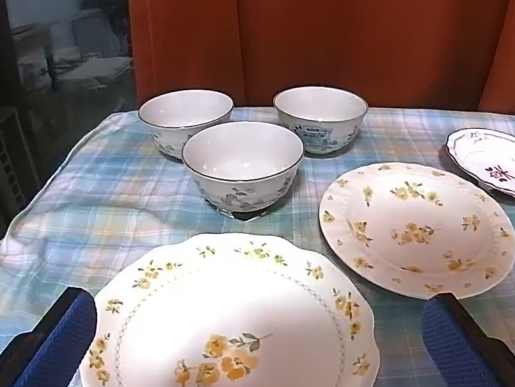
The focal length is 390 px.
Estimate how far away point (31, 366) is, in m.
0.069
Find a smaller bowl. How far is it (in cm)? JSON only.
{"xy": [329, 131], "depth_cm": 46.5}
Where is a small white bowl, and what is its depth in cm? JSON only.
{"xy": [244, 165], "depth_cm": 44.5}
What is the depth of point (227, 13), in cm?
55.4
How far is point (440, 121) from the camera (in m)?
0.607
